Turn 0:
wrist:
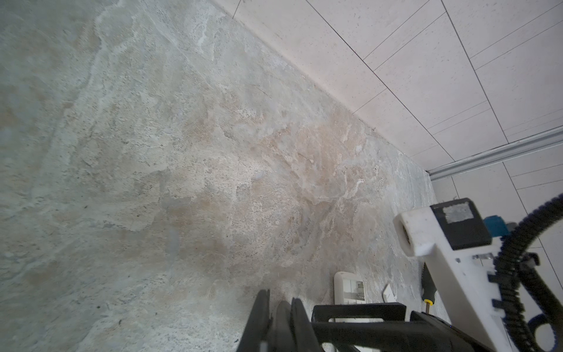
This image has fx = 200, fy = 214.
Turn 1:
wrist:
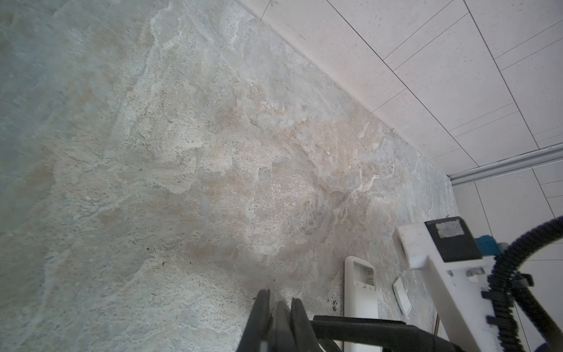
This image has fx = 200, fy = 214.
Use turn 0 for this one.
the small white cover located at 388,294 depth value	0.33 metres
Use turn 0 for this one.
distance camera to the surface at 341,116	0.42 metres
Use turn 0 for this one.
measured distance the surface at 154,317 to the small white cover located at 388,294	0.34 metres
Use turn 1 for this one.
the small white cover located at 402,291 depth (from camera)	0.33 metres
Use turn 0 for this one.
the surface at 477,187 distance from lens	0.64 metres
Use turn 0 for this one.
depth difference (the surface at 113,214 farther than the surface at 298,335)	0.08 metres
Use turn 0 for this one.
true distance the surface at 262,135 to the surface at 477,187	0.78 metres
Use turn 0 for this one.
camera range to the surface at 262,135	0.26 metres
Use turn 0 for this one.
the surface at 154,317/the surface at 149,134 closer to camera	The surface at 154,317
